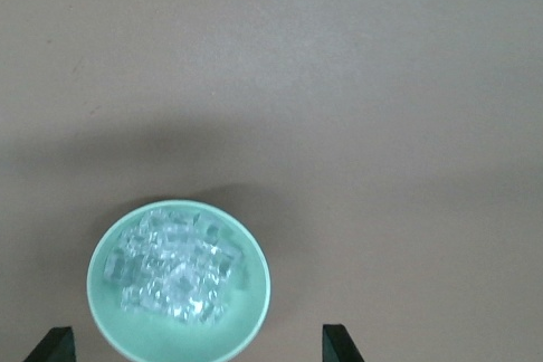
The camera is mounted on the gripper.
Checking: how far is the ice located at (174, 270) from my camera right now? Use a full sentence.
The ice located at (174, 270) has a depth from the camera of 342 millimeters.
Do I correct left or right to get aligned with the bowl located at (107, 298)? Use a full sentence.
The side of the gripper that the bowl located at (107, 298) is on is the left.
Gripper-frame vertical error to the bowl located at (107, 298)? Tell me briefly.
Move the gripper 56 millimeters down.
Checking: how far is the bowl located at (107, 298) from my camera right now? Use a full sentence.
The distance between the lens and the bowl located at (107, 298) is 339 millimeters.
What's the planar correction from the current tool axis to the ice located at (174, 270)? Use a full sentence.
The gripper should go 29 millimeters to the left and 35 millimeters down.
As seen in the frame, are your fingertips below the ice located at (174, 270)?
Yes.
